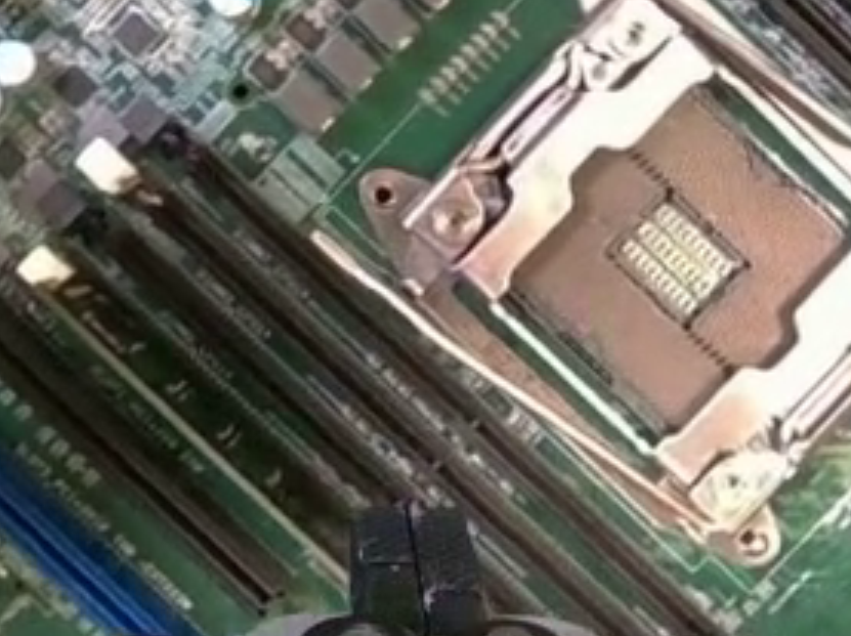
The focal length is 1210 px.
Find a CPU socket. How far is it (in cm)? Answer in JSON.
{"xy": [698, 259], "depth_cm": 22.0}
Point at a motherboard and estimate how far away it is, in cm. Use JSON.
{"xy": [397, 90], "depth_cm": 22.2}
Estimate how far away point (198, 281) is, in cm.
22.1
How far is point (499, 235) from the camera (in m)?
0.212
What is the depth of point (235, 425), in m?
0.221
